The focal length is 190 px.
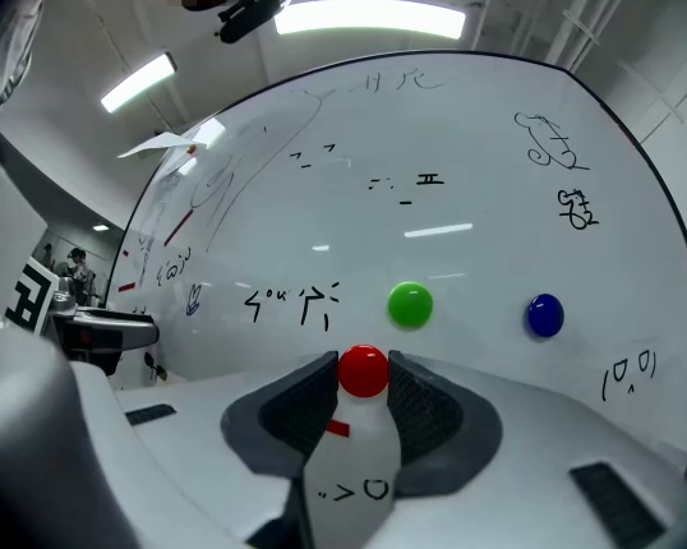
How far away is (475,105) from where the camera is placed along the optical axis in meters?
0.15

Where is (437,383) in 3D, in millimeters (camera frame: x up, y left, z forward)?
(-44, -36, 66)

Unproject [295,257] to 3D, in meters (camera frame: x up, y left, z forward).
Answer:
(0.015, 0.042, 0.166)

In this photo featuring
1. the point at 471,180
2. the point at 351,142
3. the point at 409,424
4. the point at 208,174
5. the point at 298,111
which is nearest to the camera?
the point at 409,424

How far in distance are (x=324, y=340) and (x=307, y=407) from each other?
0.06 meters

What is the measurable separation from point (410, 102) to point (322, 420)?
32.6 cm

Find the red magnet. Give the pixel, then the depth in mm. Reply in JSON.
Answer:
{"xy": [363, 370], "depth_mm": 109}

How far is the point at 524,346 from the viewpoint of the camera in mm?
92

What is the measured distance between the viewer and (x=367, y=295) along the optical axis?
137 mm

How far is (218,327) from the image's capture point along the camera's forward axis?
175mm

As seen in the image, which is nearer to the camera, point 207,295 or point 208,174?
point 207,295

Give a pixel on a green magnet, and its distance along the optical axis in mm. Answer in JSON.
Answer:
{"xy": [411, 304], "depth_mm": 119}

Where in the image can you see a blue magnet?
(544, 317)

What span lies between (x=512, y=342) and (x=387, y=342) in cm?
8.4

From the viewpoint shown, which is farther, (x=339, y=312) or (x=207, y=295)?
(x=207, y=295)

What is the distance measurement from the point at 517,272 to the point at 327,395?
0.15 metres

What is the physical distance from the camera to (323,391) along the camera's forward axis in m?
0.10

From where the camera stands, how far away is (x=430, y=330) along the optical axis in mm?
117

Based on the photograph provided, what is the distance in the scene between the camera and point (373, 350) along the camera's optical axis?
0.11 meters

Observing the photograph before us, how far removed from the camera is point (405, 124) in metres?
0.17
